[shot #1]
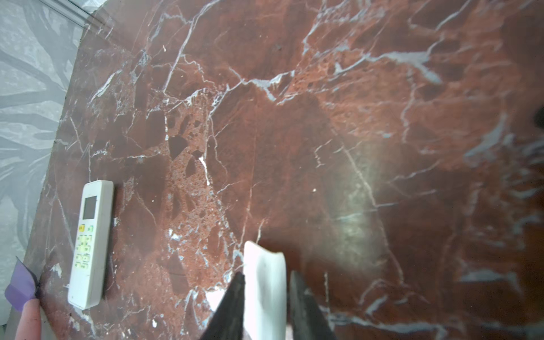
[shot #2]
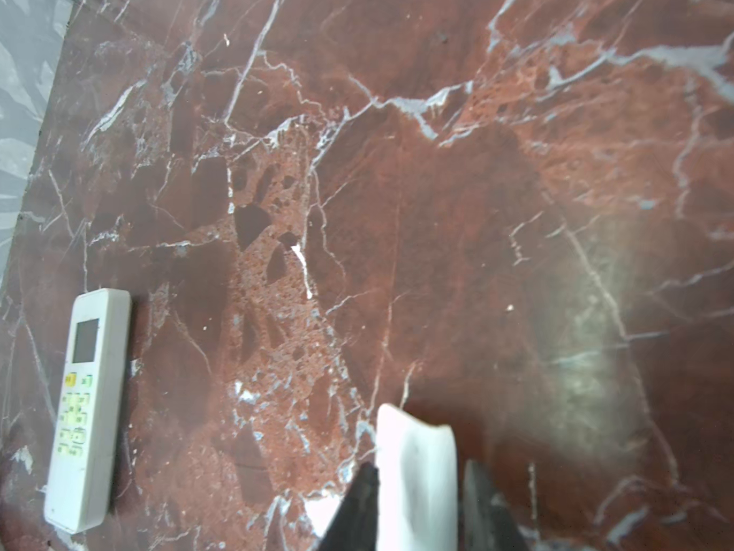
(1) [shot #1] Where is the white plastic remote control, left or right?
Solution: left
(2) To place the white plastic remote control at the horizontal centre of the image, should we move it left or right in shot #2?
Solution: right
